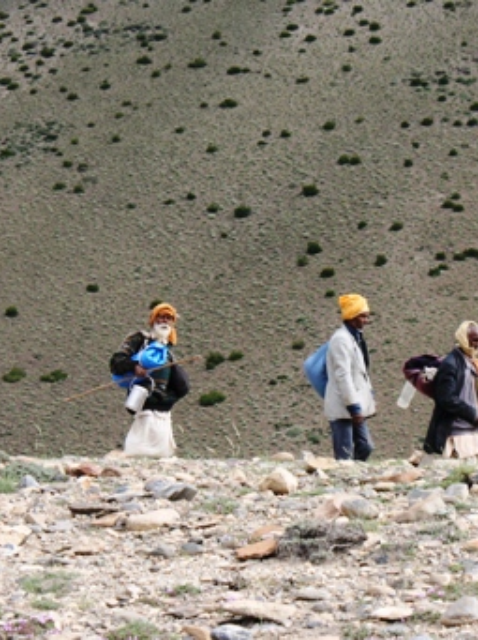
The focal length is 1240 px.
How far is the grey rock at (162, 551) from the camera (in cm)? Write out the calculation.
Edges: (151, 548), (176, 554)
True size ≈ 16.8 cm
Size in pixels = √((176 − 151)² + (554 − 548)²) = 26 px
Distance from the camera = focal length × true size / size in pixels = 1240 × 16.8 / 26 = 801.2 cm
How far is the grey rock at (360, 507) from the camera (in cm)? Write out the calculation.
Edges: (340, 508), (379, 511)
True size ≈ 27.2 cm
Size in pixels = √((379 − 340)² + (511 − 508)²) = 39 px
Distance from the camera = focal length × true size / size in pixels = 1240 × 27.2 / 39 = 864.8 cm
